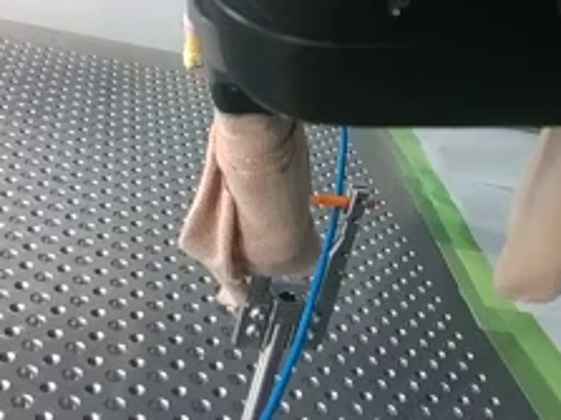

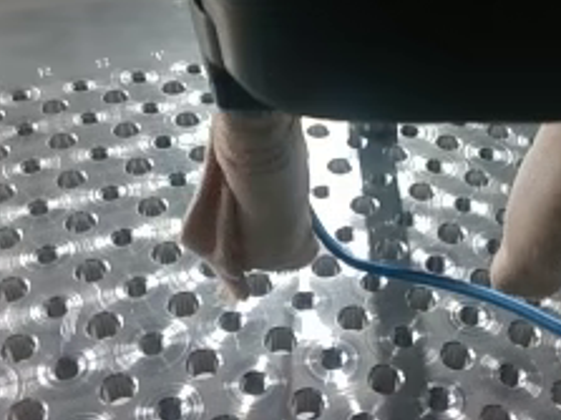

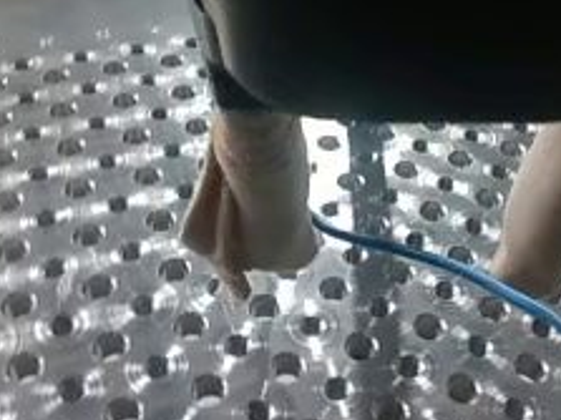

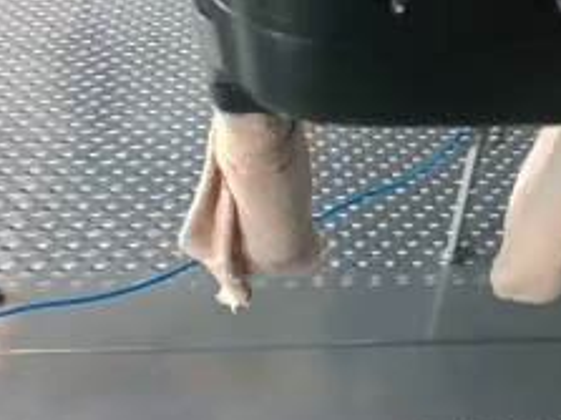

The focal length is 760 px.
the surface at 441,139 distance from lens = 65.5 cm
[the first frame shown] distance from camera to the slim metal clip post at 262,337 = 26.3 cm
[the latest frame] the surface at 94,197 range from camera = 58.8 cm
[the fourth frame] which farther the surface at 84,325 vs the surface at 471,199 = the surface at 471,199
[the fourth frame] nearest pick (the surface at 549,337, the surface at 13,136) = the surface at 549,337
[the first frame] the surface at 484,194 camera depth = 71.7 cm
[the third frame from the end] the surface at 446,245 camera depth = 22.0 cm
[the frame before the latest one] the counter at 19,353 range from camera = 19.8 cm
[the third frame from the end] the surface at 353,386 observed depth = 18.5 cm
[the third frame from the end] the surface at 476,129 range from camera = 26.0 cm
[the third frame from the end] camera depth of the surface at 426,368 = 18.8 cm
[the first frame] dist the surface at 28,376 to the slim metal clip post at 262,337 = 16.9 cm
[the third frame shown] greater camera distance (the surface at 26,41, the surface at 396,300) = the surface at 26,41
